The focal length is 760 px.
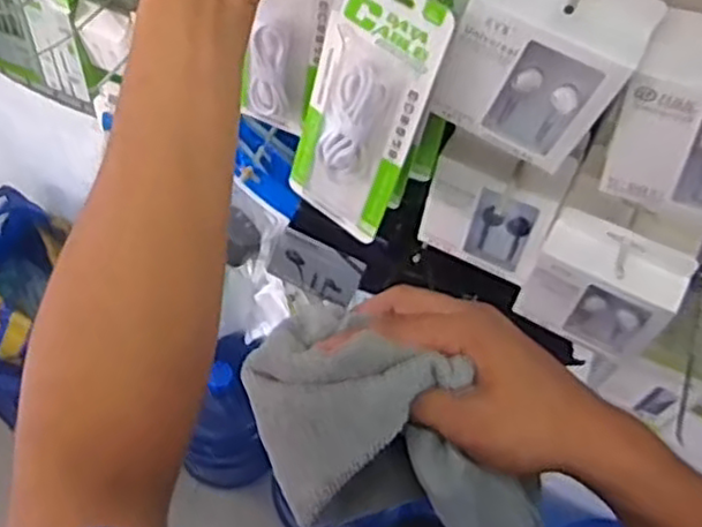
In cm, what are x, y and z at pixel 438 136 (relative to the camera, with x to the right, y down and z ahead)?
(6.2, -9.4, 56.5)

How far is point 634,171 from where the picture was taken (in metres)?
0.47

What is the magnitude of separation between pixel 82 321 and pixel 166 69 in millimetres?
123

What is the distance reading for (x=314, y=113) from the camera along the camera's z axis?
0.53 meters

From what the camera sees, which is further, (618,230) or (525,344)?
(618,230)

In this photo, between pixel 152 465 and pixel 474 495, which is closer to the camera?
pixel 152 465

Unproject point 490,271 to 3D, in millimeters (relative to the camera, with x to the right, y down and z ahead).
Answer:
(108, 4, 638)

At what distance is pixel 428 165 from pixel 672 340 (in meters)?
0.42

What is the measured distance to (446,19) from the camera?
41.9 centimetres

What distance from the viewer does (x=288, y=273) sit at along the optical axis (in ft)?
2.49

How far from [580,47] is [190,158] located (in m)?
0.21

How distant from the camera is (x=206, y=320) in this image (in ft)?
1.24

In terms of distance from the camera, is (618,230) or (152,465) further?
(618,230)

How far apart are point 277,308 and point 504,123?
0.72 metres

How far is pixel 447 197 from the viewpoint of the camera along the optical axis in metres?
0.60

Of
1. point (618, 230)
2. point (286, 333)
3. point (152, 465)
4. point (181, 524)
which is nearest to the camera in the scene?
point (152, 465)

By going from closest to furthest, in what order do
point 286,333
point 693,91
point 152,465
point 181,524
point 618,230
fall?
1. point 152,465
2. point 693,91
3. point 286,333
4. point 618,230
5. point 181,524

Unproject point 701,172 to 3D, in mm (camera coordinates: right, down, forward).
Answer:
(201, -56, 475)

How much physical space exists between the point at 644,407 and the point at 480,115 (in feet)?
2.07

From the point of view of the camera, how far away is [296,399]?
1.481ft

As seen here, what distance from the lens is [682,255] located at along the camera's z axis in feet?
1.80

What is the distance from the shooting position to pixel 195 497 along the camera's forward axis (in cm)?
182.6

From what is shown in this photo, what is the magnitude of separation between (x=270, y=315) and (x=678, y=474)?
81.2cm
